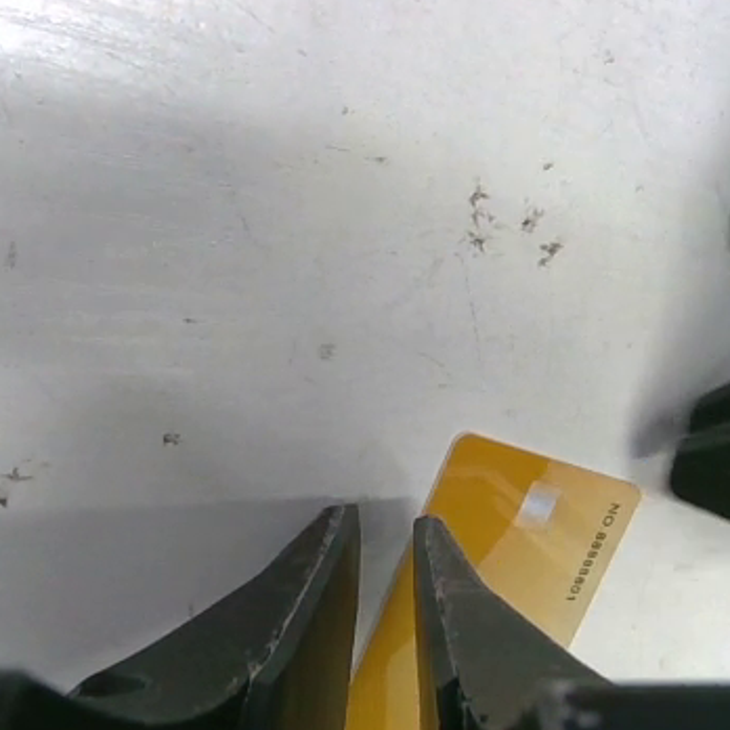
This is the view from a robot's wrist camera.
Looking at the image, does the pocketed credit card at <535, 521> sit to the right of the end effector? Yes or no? Yes
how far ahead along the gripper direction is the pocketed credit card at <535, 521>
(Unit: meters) Approximately 0.015 meters.
